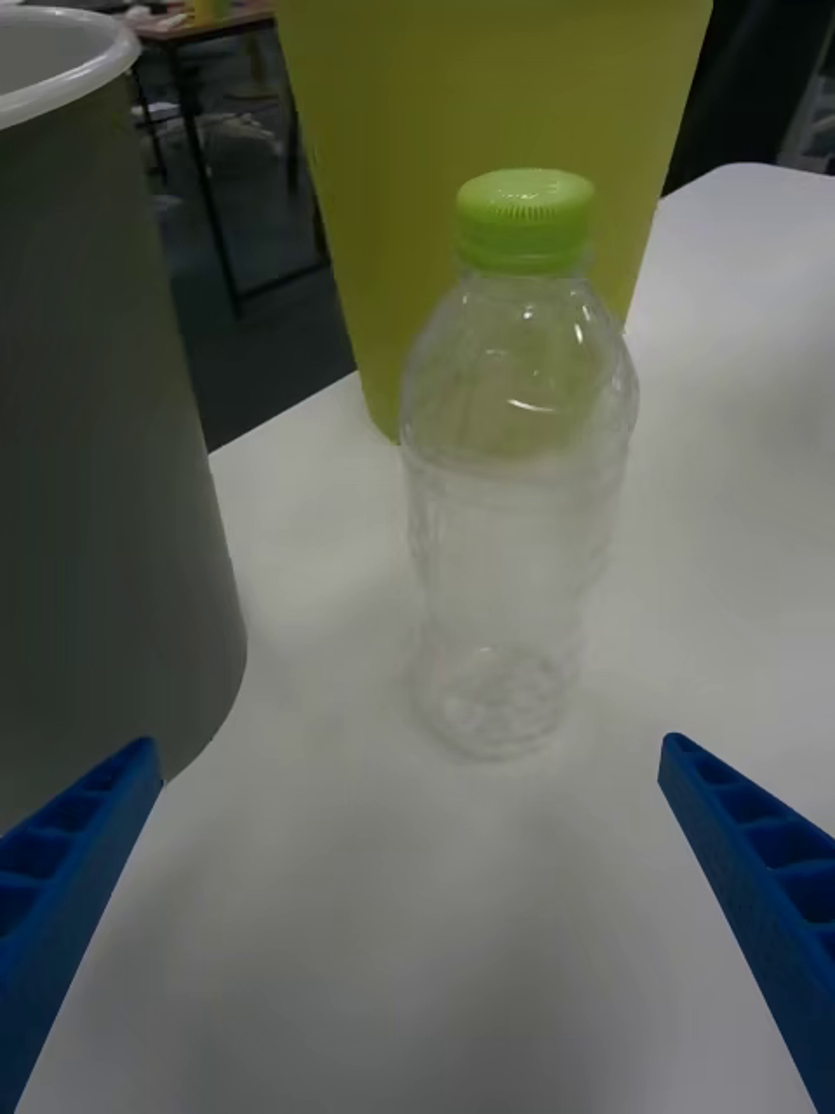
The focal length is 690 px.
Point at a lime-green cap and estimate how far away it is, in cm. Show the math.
Location: (517, 221)
Endpoints: (458, 221), (588, 221)
Span in the image = 588 − 458 = 130 px
Physical span ≈ 2.8 cm
Depth = focal length × physical span ÷ span in the image = 690 × 2.8 ÷ 130 = 14.9 cm
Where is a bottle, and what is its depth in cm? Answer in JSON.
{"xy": [517, 420], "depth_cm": 16.1}
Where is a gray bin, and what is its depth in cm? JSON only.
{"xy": [117, 585], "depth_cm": 19.9}
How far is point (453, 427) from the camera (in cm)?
16.6
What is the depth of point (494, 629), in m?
0.215
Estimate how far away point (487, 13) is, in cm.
23.2
